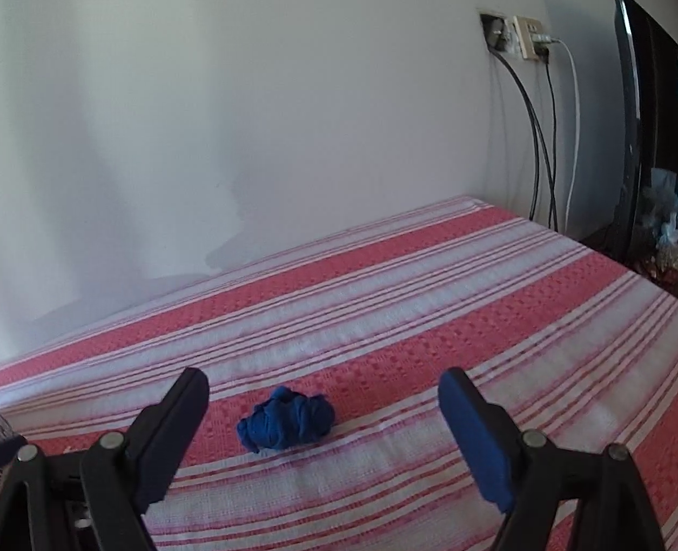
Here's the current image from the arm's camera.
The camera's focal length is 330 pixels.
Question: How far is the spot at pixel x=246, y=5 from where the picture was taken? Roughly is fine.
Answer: about 28 cm

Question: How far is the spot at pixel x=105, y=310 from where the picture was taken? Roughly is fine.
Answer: about 37 cm

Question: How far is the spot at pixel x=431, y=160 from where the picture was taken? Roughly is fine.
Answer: about 44 cm

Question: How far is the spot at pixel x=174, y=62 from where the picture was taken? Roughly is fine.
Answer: about 28 cm

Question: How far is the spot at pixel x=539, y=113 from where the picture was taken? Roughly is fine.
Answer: about 48 cm

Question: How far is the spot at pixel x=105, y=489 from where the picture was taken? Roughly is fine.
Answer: about 5 cm

